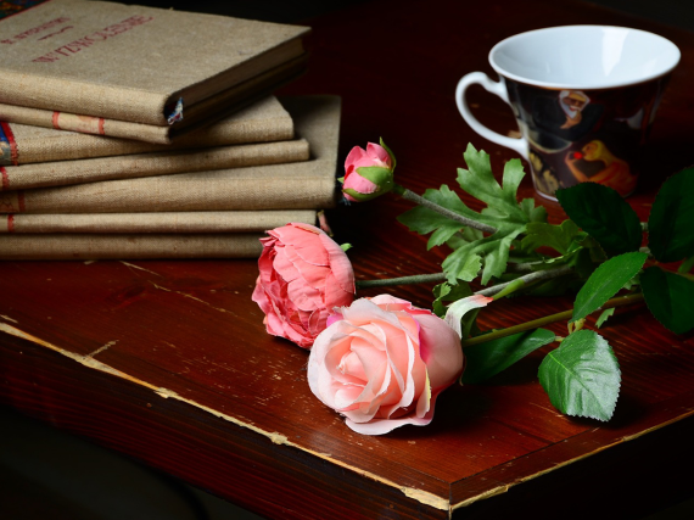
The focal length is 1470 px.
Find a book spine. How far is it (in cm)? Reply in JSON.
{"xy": [100, 224], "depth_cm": 63.6}
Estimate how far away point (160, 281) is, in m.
0.631
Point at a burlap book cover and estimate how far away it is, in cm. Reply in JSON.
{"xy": [56, 51], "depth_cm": 67.3}
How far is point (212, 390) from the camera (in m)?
0.559
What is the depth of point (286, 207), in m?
0.639
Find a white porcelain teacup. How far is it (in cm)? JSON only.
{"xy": [578, 101], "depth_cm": 64.1}
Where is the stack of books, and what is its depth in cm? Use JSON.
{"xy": [74, 129], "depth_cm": 63.3}
